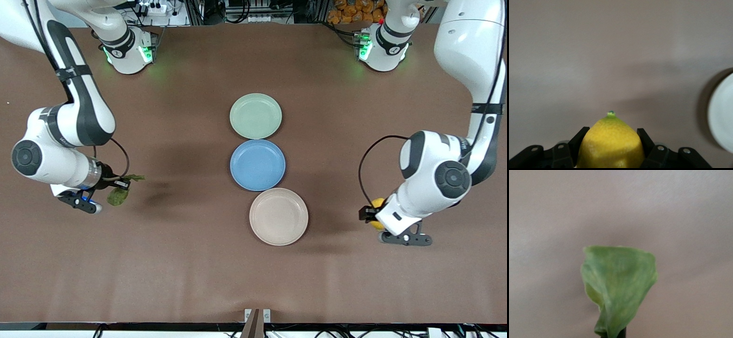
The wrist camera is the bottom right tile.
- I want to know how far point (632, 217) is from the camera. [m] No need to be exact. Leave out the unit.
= 0.27
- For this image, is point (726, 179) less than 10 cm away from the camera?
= No.
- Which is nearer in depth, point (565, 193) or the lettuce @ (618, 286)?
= lettuce @ (618, 286)
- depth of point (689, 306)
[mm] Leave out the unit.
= 293
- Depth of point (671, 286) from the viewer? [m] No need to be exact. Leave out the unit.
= 0.29
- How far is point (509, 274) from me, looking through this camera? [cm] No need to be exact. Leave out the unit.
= 31
